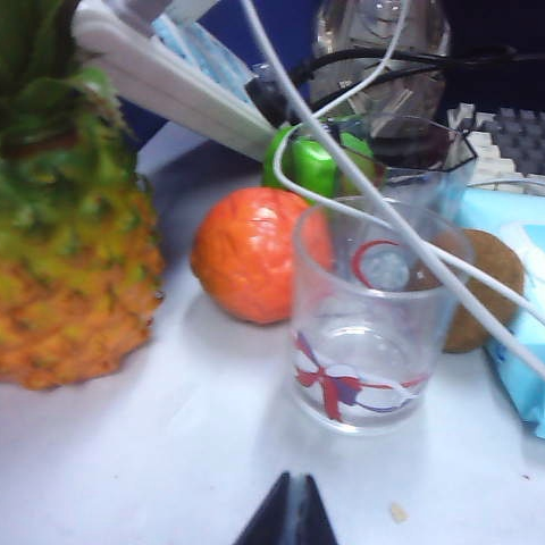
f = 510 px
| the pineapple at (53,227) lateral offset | left by 10.5 centimeters |
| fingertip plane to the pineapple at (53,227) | 11.8 centimeters |
